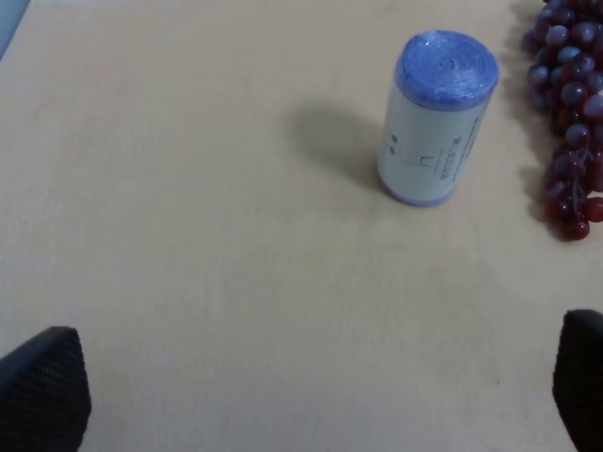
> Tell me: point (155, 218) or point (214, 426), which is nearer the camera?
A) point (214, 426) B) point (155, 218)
A
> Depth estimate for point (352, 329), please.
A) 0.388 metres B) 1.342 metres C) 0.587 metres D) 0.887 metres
A
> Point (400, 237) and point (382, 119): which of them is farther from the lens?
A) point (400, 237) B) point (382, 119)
B
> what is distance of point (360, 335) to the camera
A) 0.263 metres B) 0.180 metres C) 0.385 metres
C
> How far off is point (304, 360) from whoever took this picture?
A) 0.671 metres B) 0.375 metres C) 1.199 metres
B
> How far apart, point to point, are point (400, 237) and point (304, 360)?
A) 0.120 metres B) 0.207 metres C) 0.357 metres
A
